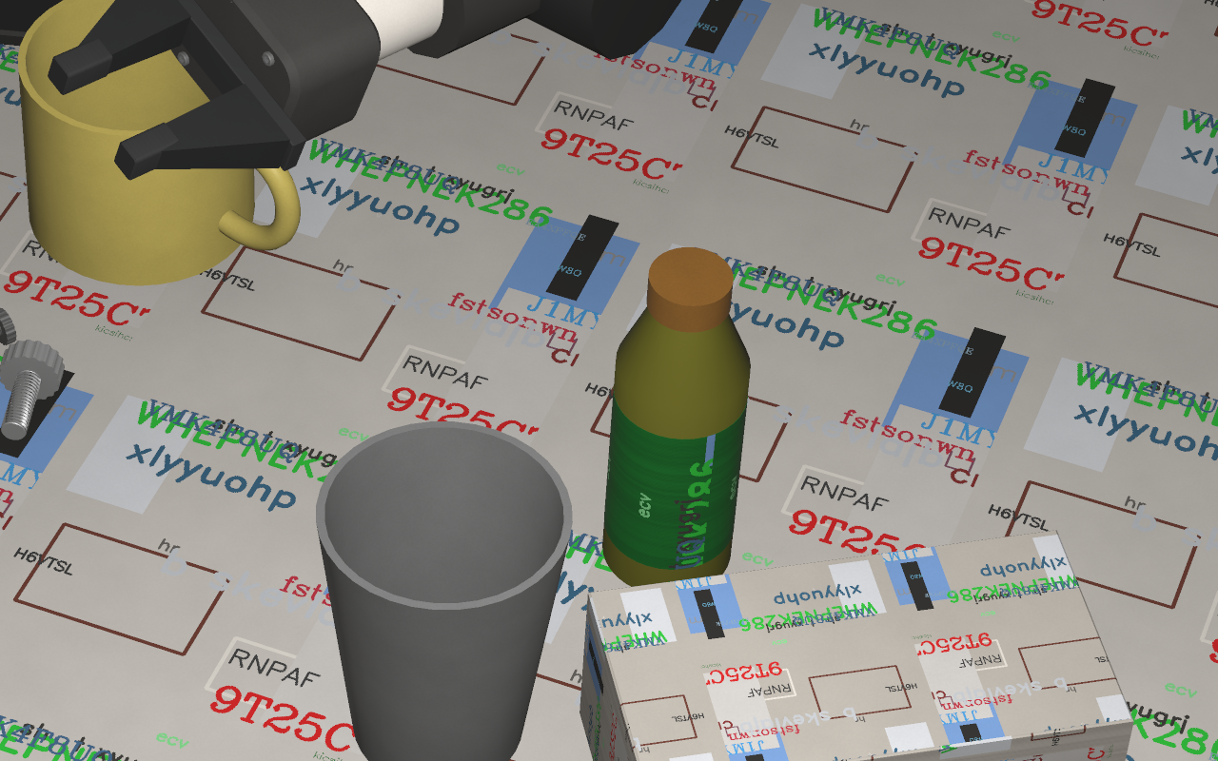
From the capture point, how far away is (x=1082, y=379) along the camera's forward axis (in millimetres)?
1583

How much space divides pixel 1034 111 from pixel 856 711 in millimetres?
408

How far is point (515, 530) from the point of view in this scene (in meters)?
1.409

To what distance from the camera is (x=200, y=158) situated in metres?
1.330

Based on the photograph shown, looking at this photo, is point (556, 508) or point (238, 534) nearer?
point (556, 508)

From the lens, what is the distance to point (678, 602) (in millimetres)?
1400

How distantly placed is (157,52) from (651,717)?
0.282 meters

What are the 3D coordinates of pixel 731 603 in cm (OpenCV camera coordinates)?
(4.3, 7.8, 140.1)

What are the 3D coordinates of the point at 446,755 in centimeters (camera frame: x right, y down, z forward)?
(-5.7, 13.2, 140.4)

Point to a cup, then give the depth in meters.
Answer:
(442, 547), 1.427 meters

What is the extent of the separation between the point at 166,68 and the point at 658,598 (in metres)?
0.363

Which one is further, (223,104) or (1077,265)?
(1077,265)

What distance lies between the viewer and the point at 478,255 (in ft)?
5.301

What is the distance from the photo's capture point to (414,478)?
140.4 centimetres

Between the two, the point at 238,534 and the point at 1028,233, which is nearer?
the point at 238,534

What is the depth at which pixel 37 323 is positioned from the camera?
5.170ft

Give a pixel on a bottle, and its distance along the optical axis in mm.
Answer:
[677,426], 1427 mm

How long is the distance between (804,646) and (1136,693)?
0.497 feet

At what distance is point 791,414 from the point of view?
5.123 feet
